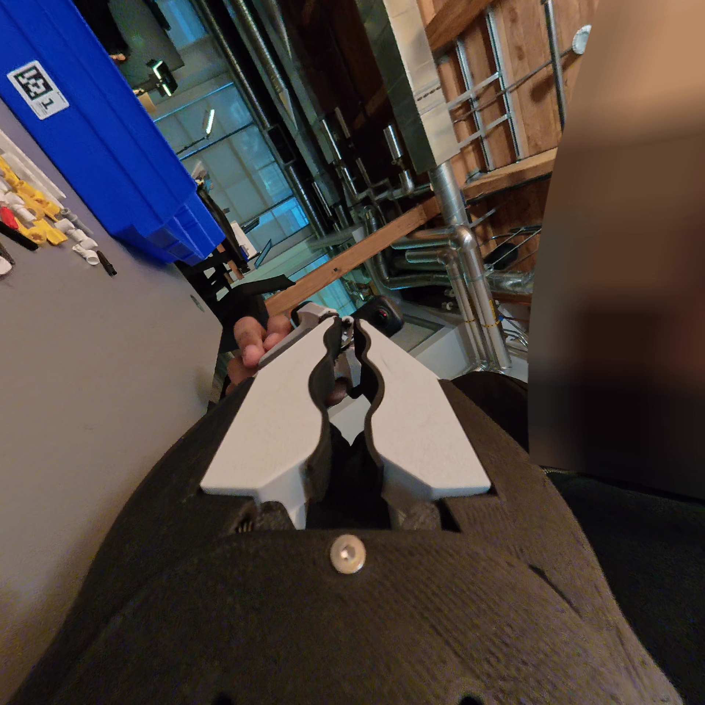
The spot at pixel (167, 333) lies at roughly 28 cm from the camera.
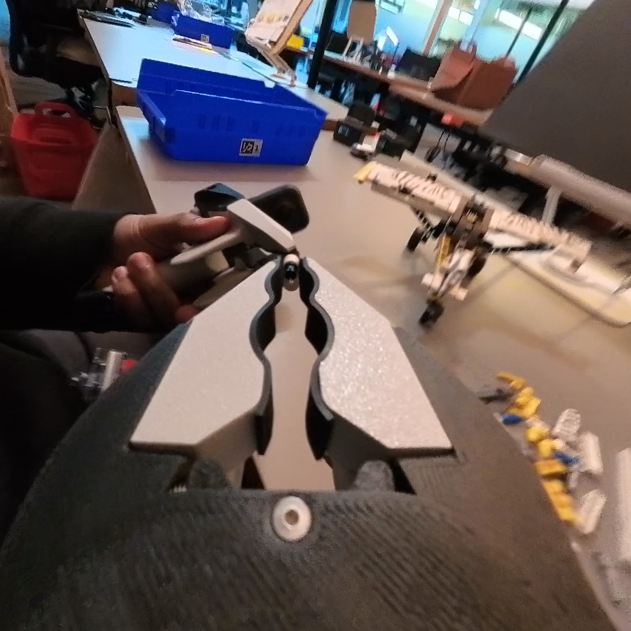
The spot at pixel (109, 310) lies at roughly 23 cm from the camera.
